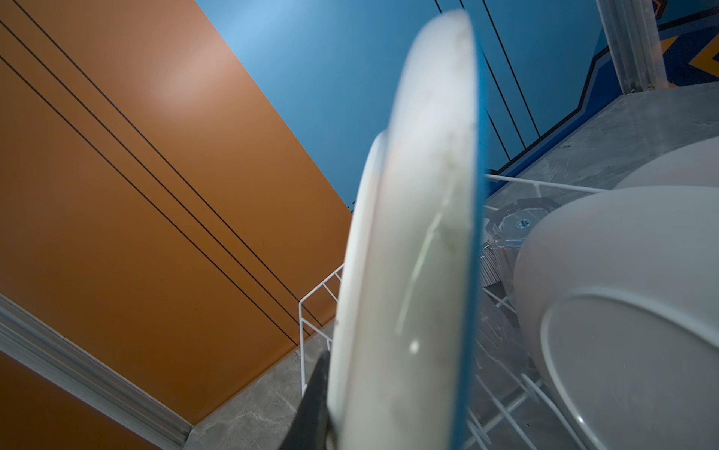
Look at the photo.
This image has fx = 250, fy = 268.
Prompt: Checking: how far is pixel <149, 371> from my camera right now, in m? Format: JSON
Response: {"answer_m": 0.552}

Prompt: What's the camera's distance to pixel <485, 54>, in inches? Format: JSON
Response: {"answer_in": 18.2}

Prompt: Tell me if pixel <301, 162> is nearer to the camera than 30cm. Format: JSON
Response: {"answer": false}

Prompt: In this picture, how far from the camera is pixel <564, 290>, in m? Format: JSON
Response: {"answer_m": 0.149}

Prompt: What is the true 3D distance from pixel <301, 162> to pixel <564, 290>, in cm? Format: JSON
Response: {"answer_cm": 41.4}

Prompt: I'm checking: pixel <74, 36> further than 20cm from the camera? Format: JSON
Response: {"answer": true}

